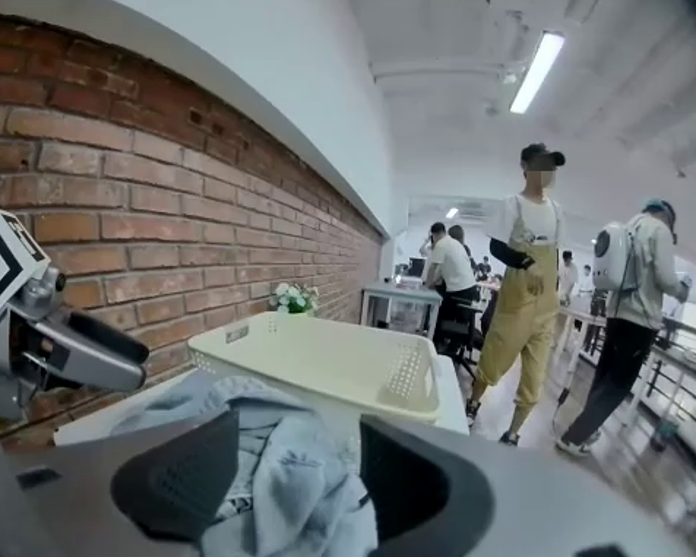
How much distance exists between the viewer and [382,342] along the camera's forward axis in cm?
42.6

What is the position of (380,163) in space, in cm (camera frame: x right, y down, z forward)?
(32.8, -106.9, 200.5)

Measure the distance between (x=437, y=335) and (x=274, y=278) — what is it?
6.566 feet

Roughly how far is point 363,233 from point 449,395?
1.821 metres

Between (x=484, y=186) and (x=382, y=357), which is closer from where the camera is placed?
(x=382, y=357)

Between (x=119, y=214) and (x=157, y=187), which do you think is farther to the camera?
(x=157, y=187)

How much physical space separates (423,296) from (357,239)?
0.851 metres

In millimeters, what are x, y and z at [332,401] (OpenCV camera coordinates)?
(-12, 122, 200)

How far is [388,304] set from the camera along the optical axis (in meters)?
3.287

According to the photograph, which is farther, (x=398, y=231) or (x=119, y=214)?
(x=398, y=231)

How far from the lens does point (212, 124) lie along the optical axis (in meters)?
0.455

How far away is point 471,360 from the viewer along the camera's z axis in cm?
211.5

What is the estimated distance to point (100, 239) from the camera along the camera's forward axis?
0.780ft

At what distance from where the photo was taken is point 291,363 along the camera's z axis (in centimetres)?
48.1

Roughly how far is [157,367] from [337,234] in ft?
3.983

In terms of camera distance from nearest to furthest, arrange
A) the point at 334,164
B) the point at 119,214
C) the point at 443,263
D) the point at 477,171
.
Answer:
the point at 119,214 → the point at 334,164 → the point at 443,263 → the point at 477,171

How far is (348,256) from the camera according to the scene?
1713 mm

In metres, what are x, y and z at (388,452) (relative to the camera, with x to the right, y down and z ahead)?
(0.017, 0.059, 0.063)

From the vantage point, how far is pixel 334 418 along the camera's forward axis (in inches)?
7.89

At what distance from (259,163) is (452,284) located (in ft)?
7.663

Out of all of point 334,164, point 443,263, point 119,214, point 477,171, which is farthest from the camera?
point 477,171

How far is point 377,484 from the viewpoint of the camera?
0.213 ft

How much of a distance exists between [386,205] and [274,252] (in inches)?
78.63
